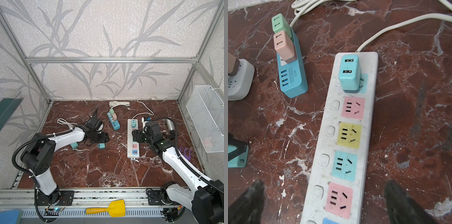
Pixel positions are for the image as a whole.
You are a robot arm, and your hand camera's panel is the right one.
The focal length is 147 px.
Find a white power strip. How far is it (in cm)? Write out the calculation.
Position in the image: (344, 130)
Opposite edges: (317, 139), (368, 145)
Size in pixels = √((368 − 317)² + (145 − 139)²) = 51 px
Real size ≈ 7.9 cm
Distance = focal length × real size / size in pixels = 147 × 7.9 / 51 = 22.8 cm
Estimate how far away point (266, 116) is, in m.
0.33
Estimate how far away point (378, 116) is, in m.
0.25
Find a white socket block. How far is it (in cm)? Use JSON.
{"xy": [235, 80], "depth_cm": 35.7}
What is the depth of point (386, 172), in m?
0.22
